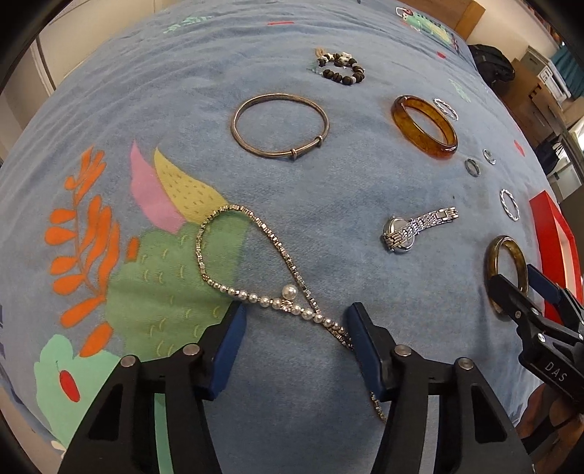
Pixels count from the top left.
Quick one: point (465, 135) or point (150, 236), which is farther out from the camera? point (465, 135)
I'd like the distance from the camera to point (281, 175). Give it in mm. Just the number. 127
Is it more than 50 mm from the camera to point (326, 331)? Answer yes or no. yes
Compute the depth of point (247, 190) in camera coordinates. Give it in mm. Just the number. 121
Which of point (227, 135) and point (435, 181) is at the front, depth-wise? point (227, 135)
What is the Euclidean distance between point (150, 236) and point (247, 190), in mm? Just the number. 60
